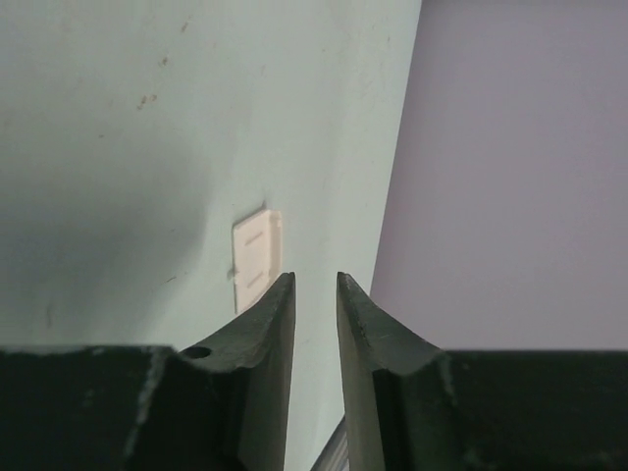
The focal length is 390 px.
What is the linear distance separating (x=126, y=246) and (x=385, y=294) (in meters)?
0.550

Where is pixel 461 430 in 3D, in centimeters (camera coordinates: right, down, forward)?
(1.2, 1.6, 3.1)

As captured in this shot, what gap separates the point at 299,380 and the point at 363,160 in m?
0.217

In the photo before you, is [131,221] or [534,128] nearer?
[131,221]

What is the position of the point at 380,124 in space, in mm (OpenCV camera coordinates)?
(69, -127, 426)

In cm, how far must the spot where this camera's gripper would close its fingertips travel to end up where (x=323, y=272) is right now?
18.1

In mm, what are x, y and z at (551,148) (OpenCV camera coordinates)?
(341, -131, 555)

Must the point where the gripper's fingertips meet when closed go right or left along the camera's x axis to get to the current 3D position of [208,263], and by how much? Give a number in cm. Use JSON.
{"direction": "left", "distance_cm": 4.5}

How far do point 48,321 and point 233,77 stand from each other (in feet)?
0.358

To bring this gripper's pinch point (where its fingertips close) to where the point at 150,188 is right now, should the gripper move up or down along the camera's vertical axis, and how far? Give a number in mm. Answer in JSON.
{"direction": "up", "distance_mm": 33}

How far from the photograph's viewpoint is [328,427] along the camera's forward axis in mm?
470

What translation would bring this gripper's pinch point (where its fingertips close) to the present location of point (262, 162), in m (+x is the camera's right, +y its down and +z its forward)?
(-0.027, -0.055, 0.041)

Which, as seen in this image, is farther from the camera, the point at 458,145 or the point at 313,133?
the point at 458,145

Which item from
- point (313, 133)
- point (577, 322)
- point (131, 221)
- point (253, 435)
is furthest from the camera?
point (577, 322)

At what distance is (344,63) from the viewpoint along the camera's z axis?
28.4 centimetres

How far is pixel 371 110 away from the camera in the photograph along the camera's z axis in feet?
1.250

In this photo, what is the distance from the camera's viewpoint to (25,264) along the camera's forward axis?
88 millimetres

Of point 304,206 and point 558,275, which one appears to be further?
point 558,275

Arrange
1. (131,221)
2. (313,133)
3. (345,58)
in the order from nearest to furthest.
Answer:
(131,221) < (313,133) < (345,58)

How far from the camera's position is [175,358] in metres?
0.036

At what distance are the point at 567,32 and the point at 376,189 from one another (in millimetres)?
386

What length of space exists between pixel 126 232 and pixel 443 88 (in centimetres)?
60.5

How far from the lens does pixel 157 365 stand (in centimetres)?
3.4

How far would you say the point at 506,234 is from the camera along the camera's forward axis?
1.881ft

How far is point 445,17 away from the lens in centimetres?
60.9

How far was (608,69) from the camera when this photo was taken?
1.755ft

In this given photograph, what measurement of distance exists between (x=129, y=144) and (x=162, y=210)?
25 millimetres
